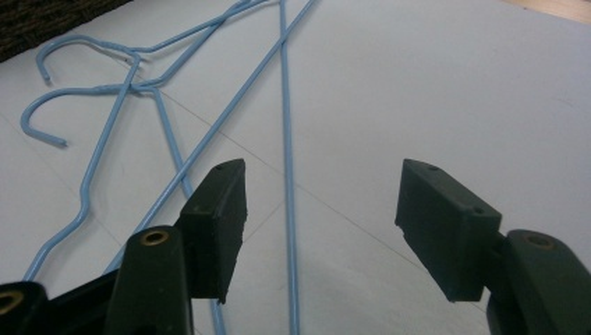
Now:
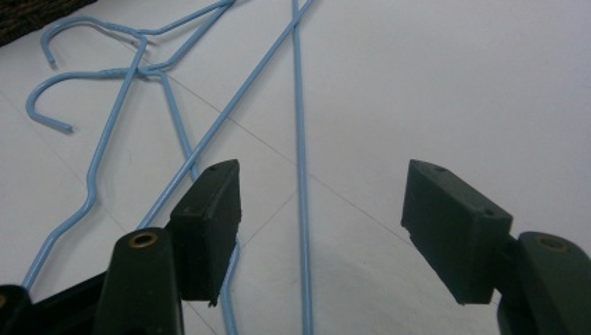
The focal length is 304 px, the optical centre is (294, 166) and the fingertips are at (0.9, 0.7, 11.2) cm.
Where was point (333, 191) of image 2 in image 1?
[320, 200]
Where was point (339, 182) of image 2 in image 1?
[326, 191]
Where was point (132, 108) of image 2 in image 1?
[125, 123]
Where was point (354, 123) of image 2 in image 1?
[341, 134]
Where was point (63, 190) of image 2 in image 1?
[56, 203]
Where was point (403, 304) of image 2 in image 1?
[386, 307]
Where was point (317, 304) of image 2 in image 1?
[303, 309]
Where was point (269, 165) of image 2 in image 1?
[258, 176]
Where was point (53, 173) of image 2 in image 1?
[47, 186]
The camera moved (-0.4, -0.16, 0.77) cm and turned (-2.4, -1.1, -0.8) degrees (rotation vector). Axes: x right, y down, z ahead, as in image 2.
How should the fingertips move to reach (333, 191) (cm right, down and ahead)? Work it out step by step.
Same point in image 1: (320, 200)
Lens distortion: small
With the camera's turn undone = (320, 200) rotated by (2.4, 1.1, 0.8) degrees = (325, 188)
Parallax in x = 325 - 333 = -8 px, too small to triangulate
Depth by eye ≈ 17.2 cm
Right of the camera = (x - centre x) × depth / focal length = (333 - 294) × 17.2 / 304 = 2.2 cm
Down from the camera = (y - centre y) × depth / focal length = (191 - 166) × 17.2 / 304 = 1.4 cm
Offset = (right, down, depth) - fingertips = (2.2, 1.4, 17.2) - (0.9, 0.7, 11.2) = (1.3, 0.7, 6.0) cm
Between the fingers? no
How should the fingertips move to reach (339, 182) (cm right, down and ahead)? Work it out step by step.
Same point in image 1: (326, 191)
Lens distortion: small
With the camera's turn undone = (326, 191) rotated by (2.4, 1.1, 0.8) degrees = (332, 179)
Parallax in x = 332 - 339 = -7 px, too small to triangulate
Depth by eye ≈ 17.5 cm
Right of the camera = (x - centre x) × depth / focal length = (339 - 294) × 17.5 / 304 = 2.6 cm
Down from the camera = (y - centre y) × depth / focal length = (182 - 166) × 17.5 / 304 = 0.9 cm
Offset = (right, down, depth) - fingertips = (2.6, 0.9, 17.5) - (0.9, 0.7, 11.2) = (1.7, 0.2, 6.3) cm
Between the fingers? no
